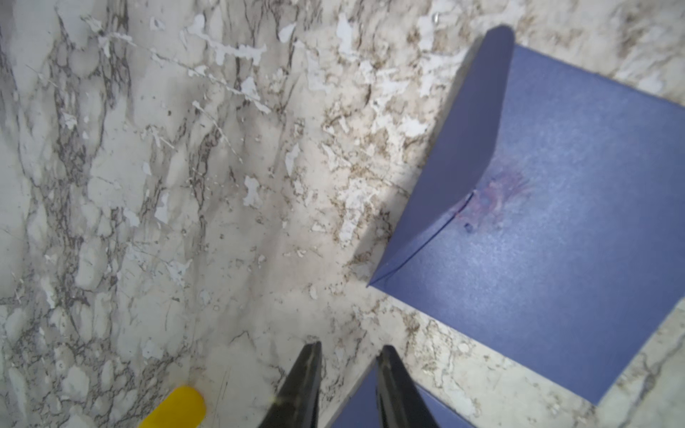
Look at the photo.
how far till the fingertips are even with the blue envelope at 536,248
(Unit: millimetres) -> Approximately 21 millimetres.
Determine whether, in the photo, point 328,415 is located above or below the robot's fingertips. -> Below.
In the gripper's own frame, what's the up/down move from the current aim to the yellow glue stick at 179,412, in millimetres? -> Down: 73 millimetres.
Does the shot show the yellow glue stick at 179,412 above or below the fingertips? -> Below.
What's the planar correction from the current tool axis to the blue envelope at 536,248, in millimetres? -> Right: 79 millimetres, then up: 33 millimetres.
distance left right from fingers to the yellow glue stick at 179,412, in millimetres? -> Left: 100 millimetres.
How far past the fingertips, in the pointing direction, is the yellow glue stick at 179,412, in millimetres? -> Approximately 17 millimetres.
